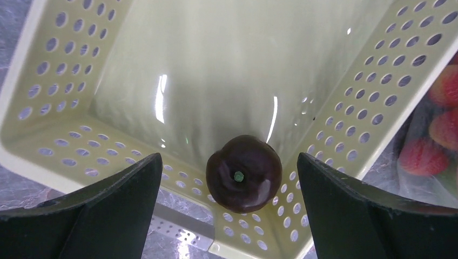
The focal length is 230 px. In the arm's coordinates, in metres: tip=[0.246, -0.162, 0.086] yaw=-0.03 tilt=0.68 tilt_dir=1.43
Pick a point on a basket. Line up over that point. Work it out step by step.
Basket: at (64, 65)
Where the gripper would land: (225, 143)
Gap right in the image ≈ -0.104 m
Gap up in the image ≈ 0.060 m
Image right, in the arm's axes = (cos(yaw), sin(yaw)) = (cos(-0.03), sin(-0.03)) = (1.000, -0.030)
Image up, in the arm's axes = (-sin(yaw), cos(yaw)) = (0.030, 1.000)
Move = gap right × image right + gap up × image up = -0.104 × (1.000, -0.030) + 0.060 × (0.030, 1.000) = (-0.102, 0.063) m
Target = tip + move = (0.246, -0.162) + (-0.102, 0.063) = (0.144, -0.099) m
Length of the move = √((-0.102)² + 0.063²) = 0.120 m
Lined up before the move (within 0.02 m)? 0.120 ≥ 0.02, so no
